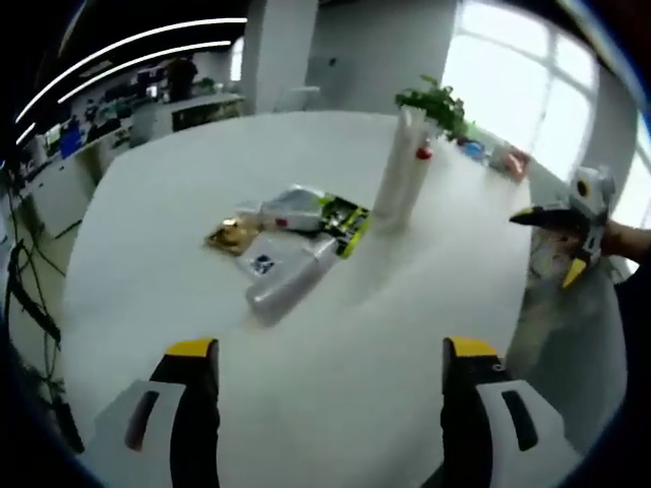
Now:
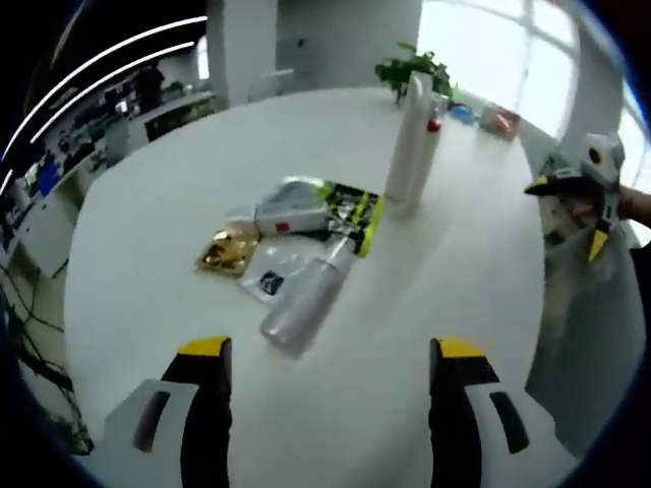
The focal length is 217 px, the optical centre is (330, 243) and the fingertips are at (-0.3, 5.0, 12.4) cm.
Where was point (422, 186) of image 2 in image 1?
[411, 207]
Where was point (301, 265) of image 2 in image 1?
[291, 256]
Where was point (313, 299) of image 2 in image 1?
[294, 280]
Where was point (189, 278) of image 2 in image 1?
[194, 251]
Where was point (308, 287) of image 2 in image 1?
[291, 270]
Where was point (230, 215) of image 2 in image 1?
[239, 205]
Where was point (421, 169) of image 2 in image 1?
[409, 191]
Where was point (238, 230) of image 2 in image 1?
[244, 220]
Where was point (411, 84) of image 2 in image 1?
[400, 117]
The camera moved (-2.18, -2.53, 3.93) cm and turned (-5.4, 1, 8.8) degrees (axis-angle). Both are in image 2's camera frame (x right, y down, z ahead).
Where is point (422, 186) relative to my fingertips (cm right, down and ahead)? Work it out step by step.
Same point in image 1: (411, 207)
Lens distortion: too large to triangulate
Depth by eye ≈ 28.6 cm
Right of the camera ≈ 13.3 cm
Down from the camera ≈ -8.2 cm
Offset = (right, down, depth) − fingertips = (13.3, -8.2, 28.6) − (-0.3, 5.0, 12.4) = (13.6, -13.2, 16.2) cm
Would closing now pinch that exact spot? no
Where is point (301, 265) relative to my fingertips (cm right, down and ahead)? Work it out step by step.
Same point in image 1: (291, 256)
Lens distortion: small
Without the rotation = (291, 256) rotated by (5.4, -1, -8.8) degrees = (288, 242)
Parallax in y = 242 − 265 = -23 px
Pixels from centre = 242 − 243 = -1 px
Depth = (focal length × move down − pixels from centre × move ahead) / parallax = (217 × (-2.53) − (-1) × 3.93) / (-23) = (-549.01 − (-3.93)) / (-23) = -545.08 / (-23) = 23.7 cm
Right of the camera = (x − centre x) × depth / focal length = (301 − 330) × 23.7 / 217 = -3.2 cm
Down from the camera = (y − centre y) × depth / focal length = (265 − 243) × 23.7 / 217 = 2.4 cm
Offset = (right, down, depth) − fingertips = (-3.2, 2.4, 23.7) − (-0.3, 5.0, 12.4) = (-2.9, -2.6, 11.3) cm
Would closing now pinch that exact spot? no
